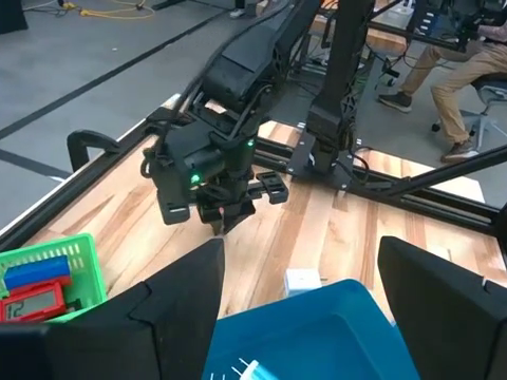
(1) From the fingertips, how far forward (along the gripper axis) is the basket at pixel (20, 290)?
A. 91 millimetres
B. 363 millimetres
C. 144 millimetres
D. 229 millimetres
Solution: D.
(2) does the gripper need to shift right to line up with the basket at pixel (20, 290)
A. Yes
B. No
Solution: B.
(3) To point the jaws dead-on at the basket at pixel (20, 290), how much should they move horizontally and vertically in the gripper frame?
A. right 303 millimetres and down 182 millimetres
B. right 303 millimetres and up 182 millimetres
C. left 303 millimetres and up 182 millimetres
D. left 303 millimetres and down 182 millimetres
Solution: D.
